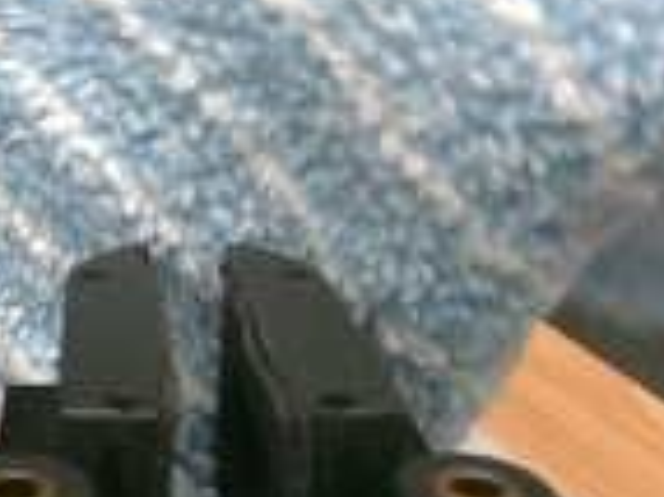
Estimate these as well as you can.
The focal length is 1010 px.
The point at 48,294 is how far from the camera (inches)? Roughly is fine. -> That's 6 in.
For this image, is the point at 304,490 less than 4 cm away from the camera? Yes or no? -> No.
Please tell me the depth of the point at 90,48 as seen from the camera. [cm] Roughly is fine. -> The point at 90,48 sits about 14 cm away.
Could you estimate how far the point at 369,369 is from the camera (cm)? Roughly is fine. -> I'd estimate 8 cm.
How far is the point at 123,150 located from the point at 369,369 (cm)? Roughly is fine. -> Looks like 7 cm.
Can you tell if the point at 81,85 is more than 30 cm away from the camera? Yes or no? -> No.
